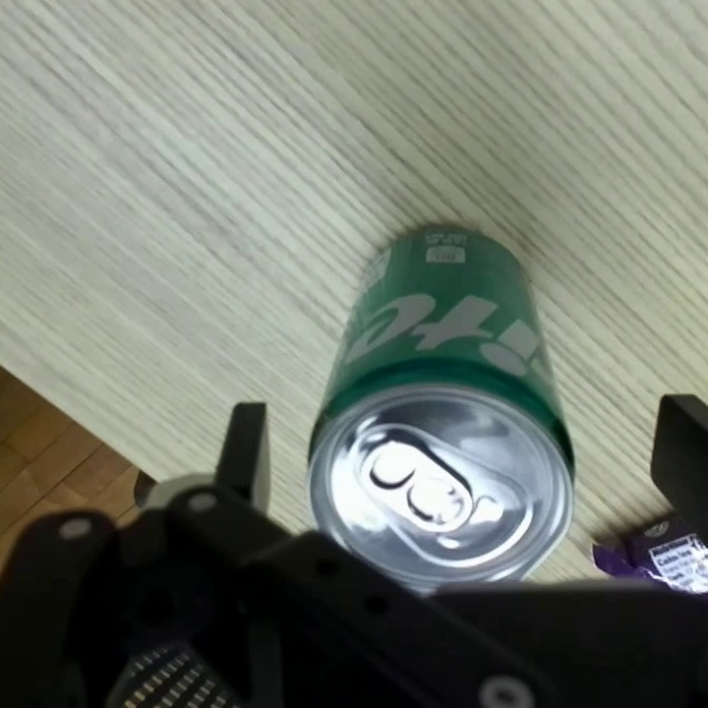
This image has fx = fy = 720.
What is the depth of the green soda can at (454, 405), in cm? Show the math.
Physical size ≈ 5.0 cm
Opposite edges: (316, 424), (555, 392)
Apparent size = √((555 − 316)² + (424 − 392)²) = 241 px
Distance = focal length × physical size ÷ apparent size = 720 × 5.0 ÷ 241 = 14.9 cm
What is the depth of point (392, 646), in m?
0.08
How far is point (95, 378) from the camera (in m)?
0.27
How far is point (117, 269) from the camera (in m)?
0.25
